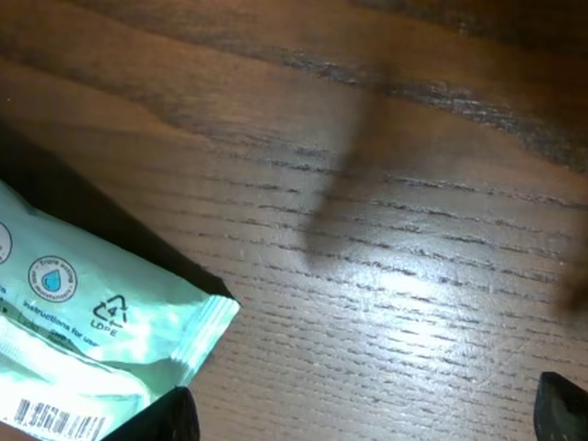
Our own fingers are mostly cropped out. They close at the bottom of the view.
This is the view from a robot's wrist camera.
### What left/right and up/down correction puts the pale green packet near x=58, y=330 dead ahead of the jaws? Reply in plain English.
8.1 cm to the left and 0.0 cm up to line up with the pale green packet.

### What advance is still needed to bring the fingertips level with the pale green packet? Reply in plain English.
Approximately 3.2 cm.

